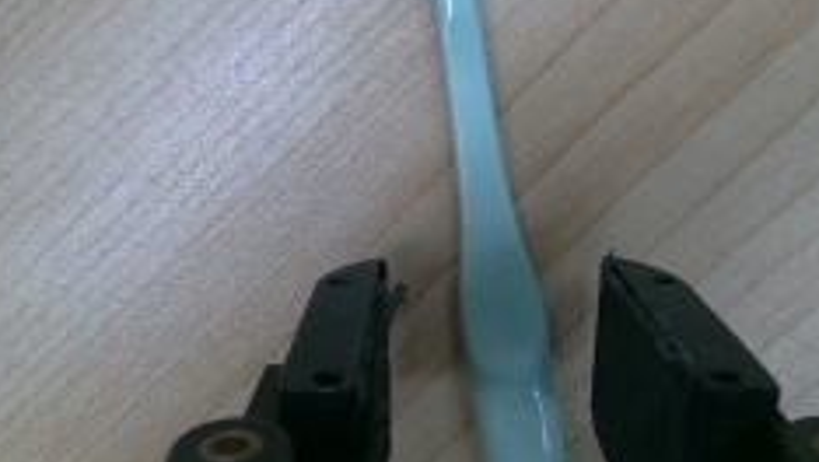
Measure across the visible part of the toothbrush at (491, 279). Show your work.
Actual span: about 1.1 cm
Endpoints: (458, 285), (534, 273)
Span in the image = sqrt((534 - 458)^2 + (285 - 273)^2) = 77 px
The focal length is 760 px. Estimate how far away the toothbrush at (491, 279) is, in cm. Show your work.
Distance from the camera = focal length * actual span / span in the image = 760 * 1.1 / 77 = 10.9 cm
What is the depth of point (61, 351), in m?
0.120
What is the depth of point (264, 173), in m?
0.113
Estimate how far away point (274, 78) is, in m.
0.110
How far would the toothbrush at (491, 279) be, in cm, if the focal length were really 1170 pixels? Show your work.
Distance from the camera = focal length * actual span / span in the image = 1170 * 1.1 / 77 = 16.7 cm
